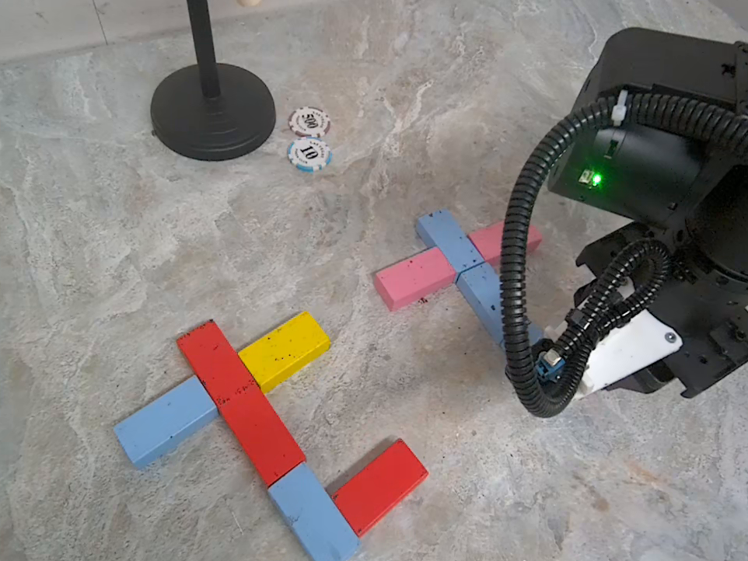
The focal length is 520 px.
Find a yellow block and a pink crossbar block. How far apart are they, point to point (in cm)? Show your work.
Yellow block: pixel (295, 343), depth ~ 37.6 cm
Pink crossbar block: pixel (414, 277), depth ~ 41.4 cm
Difference across the image ~ 10.1 cm
Depth difference = 41.4 - 37.6 = 3.8 cm
Total distance = sqrt(difference across the image**2 + depth difference**2) = sqrt(10.1**2 + 3.8**2) = 10.8 cm
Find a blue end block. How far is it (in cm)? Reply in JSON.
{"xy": [326, 537], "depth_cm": 31.5}
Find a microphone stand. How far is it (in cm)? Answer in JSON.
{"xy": [212, 109], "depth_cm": 48.0}
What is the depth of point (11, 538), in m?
0.31
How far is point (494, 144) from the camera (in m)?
0.52
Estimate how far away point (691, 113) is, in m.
0.21
